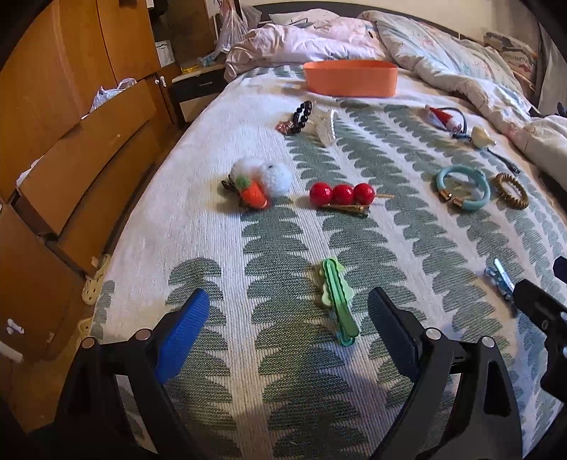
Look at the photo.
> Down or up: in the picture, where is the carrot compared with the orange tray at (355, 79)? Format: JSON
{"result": "down"}
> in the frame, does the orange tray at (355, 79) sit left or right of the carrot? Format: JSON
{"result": "right"}
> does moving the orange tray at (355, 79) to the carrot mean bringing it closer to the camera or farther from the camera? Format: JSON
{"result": "closer"}
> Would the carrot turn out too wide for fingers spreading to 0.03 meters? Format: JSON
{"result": false}
